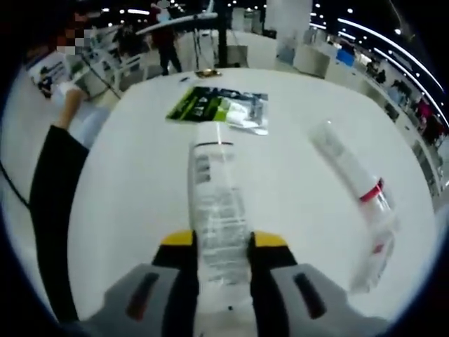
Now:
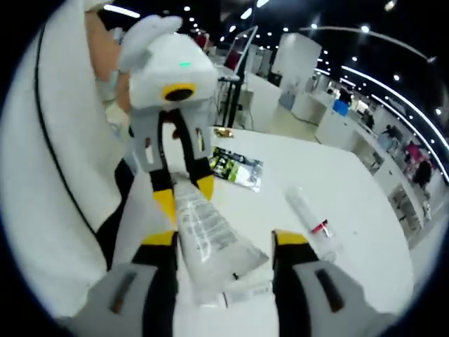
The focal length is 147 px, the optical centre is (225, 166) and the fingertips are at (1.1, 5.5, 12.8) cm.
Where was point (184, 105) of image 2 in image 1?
out of view
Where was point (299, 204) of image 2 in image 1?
[337, 153]
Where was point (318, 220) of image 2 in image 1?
[372, 179]
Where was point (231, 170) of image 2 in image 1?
[217, 108]
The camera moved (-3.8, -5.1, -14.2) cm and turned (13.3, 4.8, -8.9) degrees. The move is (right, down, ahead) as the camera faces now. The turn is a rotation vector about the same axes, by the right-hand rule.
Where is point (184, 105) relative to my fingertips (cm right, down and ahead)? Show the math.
Same point in image 1: out of view, so can't triangulate
Depth by eye ~ 13.9 cm
Right of the camera ~ -4.3 cm
Down from the camera ~ -6.3 cm
From the fingertips = (right, down, depth) - fingertips = (-4.3, -6.3, 13.9) - (1.1, 5.5, 12.8) = (-5.4, -11.8, 1.1) cm
Is that point where the fingertips would close? no
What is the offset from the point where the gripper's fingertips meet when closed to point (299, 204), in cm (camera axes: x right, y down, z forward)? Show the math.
Same point in image 1: (337, 153)
Lens distortion: too large to triangulate
Depth by eye ~ 31.3 cm
Right of the camera ~ 17.6 cm
Down from the camera ~ 9.1 cm
From the fingertips = (right, down, depth) - fingertips = (17.6, 9.1, 31.3) - (1.1, 5.5, 12.8) = (16.5, 3.6, 18.5) cm
Is that point where the fingertips would close? no
